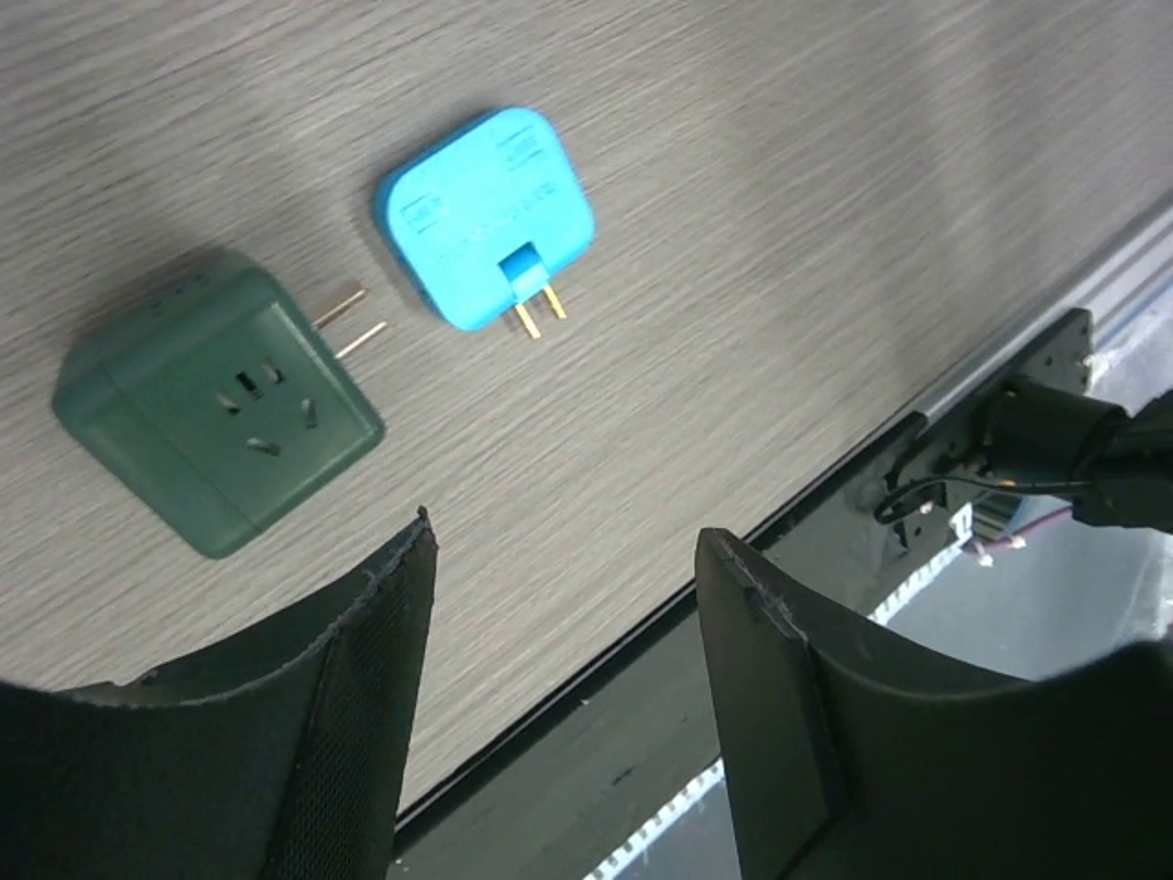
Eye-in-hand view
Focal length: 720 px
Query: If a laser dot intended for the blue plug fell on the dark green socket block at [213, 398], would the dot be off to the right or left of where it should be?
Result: left
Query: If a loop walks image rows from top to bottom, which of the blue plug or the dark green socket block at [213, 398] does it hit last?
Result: the dark green socket block
